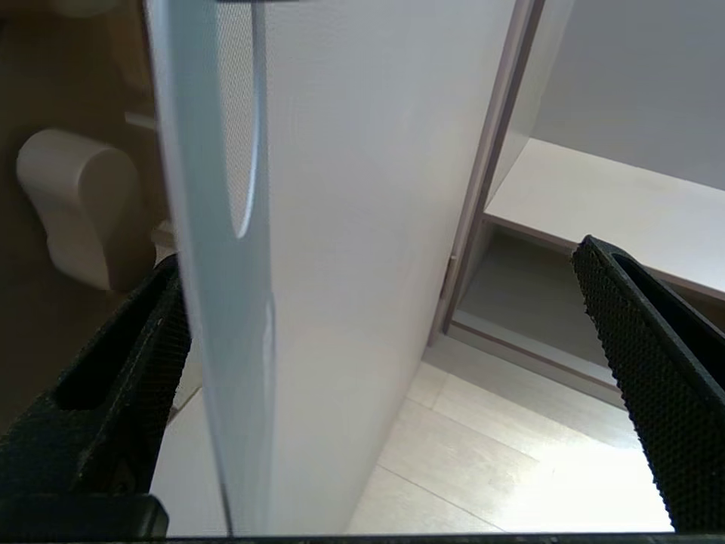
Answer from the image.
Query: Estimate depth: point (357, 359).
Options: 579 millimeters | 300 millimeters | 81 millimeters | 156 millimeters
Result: 579 millimeters
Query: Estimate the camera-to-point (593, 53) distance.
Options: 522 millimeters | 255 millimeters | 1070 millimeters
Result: 1070 millimeters
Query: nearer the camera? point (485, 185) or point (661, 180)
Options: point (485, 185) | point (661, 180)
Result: point (485, 185)
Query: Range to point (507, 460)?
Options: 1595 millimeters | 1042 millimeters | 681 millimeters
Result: 1042 millimeters
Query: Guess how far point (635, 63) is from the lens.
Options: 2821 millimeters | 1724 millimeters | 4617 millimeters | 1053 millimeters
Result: 1053 millimeters
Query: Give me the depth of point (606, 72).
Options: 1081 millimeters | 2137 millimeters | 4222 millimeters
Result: 1081 millimeters
